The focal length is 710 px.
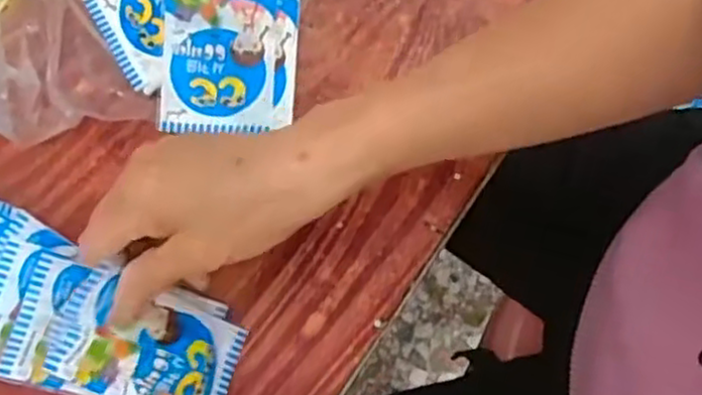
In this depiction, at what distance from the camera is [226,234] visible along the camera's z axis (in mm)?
325

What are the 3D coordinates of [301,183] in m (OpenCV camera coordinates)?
(-0.023, -0.006, 0.326)

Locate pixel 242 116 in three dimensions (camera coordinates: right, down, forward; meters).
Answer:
(-0.065, -0.048, 0.424)

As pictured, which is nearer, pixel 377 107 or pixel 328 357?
pixel 377 107

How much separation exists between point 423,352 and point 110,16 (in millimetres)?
722

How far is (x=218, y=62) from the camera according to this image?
42.7 cm

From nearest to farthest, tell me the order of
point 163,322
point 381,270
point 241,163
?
point 241,163, point 163,322, point 381,270

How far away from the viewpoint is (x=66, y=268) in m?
0.368

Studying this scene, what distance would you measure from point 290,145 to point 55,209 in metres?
0.172

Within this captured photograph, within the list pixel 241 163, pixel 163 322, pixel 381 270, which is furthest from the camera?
pixel 381 270

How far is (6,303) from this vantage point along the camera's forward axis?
36.5 centimetres

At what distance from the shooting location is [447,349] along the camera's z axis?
1026 mm

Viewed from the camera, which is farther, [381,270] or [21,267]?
[381,270]

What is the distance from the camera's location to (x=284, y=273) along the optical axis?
41.4 centimetres

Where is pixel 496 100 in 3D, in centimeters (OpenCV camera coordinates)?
(6.7, -4.5, 33.1)

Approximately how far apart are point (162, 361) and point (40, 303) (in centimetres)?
7.1

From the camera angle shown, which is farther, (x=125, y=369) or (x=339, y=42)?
(x=339, y=42)

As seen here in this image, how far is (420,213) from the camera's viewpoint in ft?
1.387

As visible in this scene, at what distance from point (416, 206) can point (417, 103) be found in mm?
106

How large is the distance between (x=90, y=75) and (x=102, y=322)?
0.547 ft

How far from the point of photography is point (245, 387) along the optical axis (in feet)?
1.296

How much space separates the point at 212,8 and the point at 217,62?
0.033 m

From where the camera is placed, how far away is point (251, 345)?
40.1 centimetres
